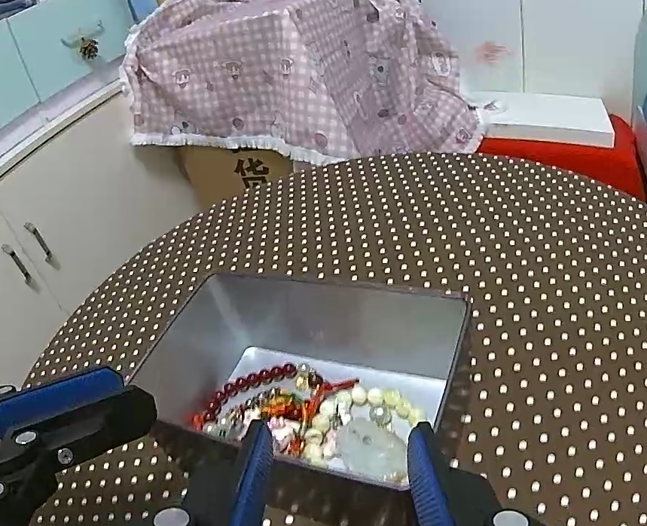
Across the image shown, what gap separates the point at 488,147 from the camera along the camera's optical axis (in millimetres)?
1239

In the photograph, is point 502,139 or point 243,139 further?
point 502,139

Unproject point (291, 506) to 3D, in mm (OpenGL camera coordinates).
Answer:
(-16, -112, -194)

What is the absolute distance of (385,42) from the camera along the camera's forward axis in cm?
112.6

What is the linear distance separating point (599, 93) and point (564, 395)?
4.757 ft

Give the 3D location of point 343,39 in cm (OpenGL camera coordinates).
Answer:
(4.4, 53.3, -101.7)

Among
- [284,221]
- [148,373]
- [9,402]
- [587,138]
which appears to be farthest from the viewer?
[587,138]

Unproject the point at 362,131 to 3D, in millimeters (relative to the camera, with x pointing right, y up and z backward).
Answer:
(94, 325, -1113)

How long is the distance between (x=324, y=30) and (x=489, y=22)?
0.689 m

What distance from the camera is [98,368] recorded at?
0.166m

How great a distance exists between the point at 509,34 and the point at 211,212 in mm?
1285

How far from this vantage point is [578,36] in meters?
1.182

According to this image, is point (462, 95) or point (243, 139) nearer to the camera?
point (243, 139)

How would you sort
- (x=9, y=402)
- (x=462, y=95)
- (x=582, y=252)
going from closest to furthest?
(x=9, y=402) < (x=582, y=252) < (x=462, y=95)

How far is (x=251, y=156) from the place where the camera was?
1104 millimetres

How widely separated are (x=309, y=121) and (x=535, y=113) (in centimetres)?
75.1

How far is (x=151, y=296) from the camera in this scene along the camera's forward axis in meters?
0.374

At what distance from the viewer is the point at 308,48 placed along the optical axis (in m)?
0.866

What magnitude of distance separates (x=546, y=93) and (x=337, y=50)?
0.797 m

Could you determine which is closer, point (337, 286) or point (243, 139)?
point (337, 286)

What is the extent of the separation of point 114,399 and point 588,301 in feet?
0.888

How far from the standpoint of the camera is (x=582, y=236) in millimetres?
312

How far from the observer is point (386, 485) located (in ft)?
0.455
